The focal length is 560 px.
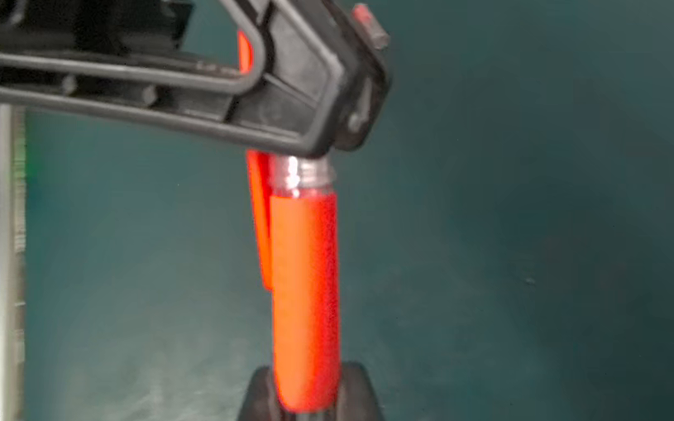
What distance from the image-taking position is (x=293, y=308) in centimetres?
8.9

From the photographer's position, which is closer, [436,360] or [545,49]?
[436,360]

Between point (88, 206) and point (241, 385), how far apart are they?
14.3 centimetres

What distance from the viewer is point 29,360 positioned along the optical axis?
29.3 cm

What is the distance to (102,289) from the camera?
0.995 ft

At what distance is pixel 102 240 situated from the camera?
12.51 inches

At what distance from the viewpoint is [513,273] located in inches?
10.40

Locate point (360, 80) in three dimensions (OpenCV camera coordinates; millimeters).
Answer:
(4, -19, 85)

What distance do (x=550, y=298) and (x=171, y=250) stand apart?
0.186 metres

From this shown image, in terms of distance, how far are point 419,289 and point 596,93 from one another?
135 millimetres

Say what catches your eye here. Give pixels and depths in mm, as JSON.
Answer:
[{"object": "pen", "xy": [304, 289], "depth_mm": 88}]

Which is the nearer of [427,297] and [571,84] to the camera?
[427,297]

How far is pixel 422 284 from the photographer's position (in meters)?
0.270

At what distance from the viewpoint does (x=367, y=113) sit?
90 millimetres

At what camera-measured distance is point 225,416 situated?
262mm

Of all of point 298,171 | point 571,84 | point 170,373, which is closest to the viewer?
point 298,171

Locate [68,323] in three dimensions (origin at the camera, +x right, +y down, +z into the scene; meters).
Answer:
(-0.140, 0.053, 0.299)
